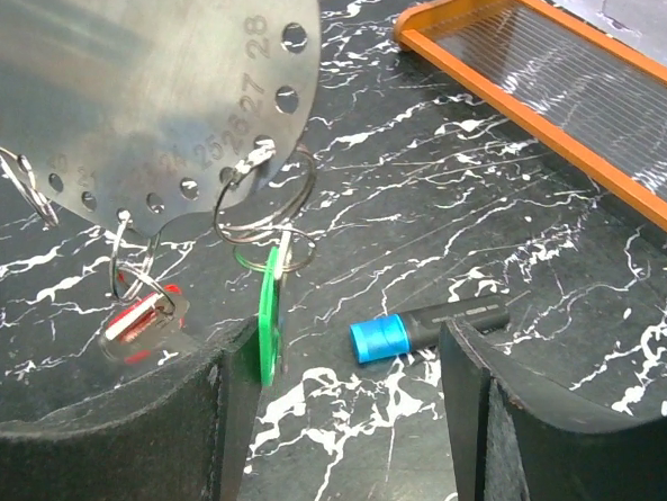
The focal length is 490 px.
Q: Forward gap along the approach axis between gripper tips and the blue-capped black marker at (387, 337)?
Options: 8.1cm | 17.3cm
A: 8.1cm
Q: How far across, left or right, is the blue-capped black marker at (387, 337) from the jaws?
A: 1.6cm right
